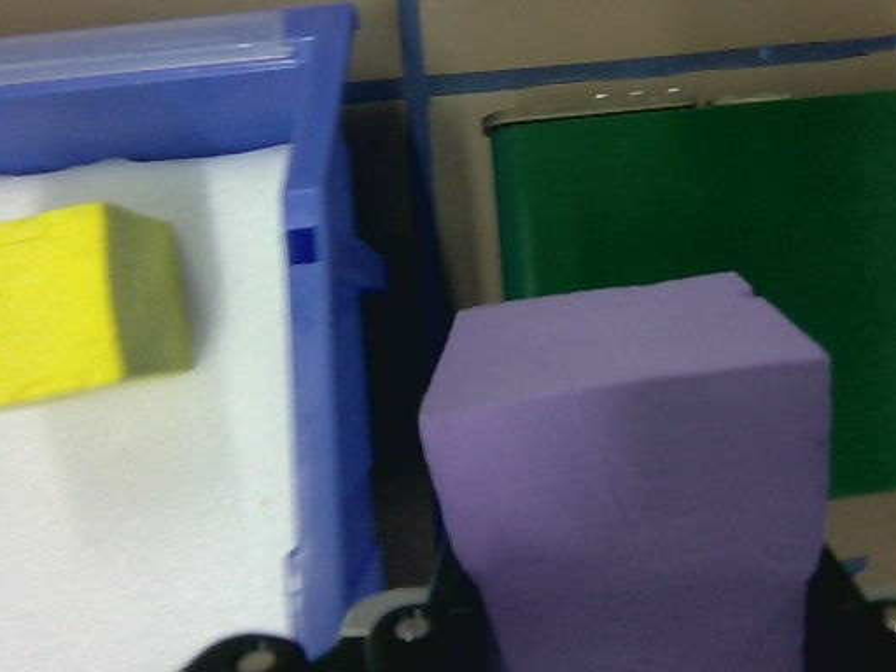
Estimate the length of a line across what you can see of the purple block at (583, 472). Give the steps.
True span ≈ 6.0 cm
Edge pixels: (429, 472), (828, 472)
Apparent span = 828 - 429 = 399 px
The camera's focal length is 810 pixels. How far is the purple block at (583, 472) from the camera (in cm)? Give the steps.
Distance = focal length * true span / apparent span = 810 * 6.0 / 399 = 12.2 cm
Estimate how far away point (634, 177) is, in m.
0.307
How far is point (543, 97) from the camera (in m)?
0.375
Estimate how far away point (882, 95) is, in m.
0.316
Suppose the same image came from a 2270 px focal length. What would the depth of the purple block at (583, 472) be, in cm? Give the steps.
Distance = focal length * true span / apparent span = 2270 * 6.0 / 399 = 34.1 cm
